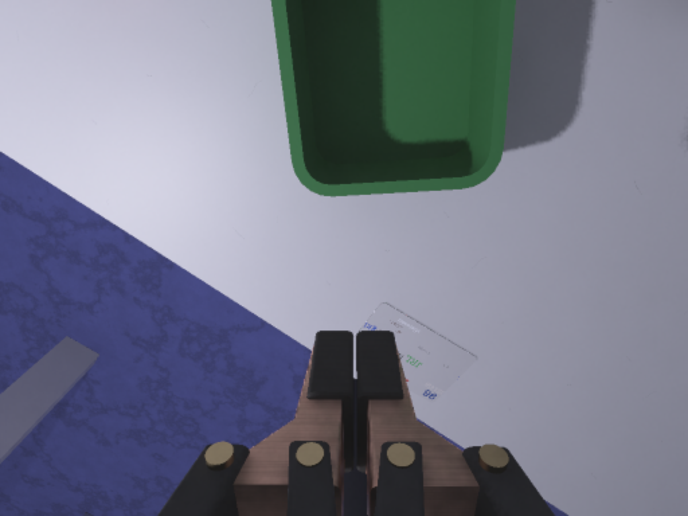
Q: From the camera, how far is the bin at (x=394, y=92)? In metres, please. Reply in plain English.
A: The bin at (x=394, y=92) appears at a camera distance of 0.231 m.
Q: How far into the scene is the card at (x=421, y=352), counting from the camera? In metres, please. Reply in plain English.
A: The card at (x=421, y=352) is at a depth of 0.306 m.
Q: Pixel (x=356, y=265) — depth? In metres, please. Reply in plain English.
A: Pixel (x=356, y=265) is at a depth of 0.280 m.
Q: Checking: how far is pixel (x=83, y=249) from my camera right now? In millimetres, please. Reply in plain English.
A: Seen from the camera, pixel (x=83, y=249) lies at a depth of 1301 mm.
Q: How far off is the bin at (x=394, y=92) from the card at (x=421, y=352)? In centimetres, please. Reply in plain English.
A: The card at (x=421, y=352) and the bin at (x=394, y=92) are 18.2 cm apart.
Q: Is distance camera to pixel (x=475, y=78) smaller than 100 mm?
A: No
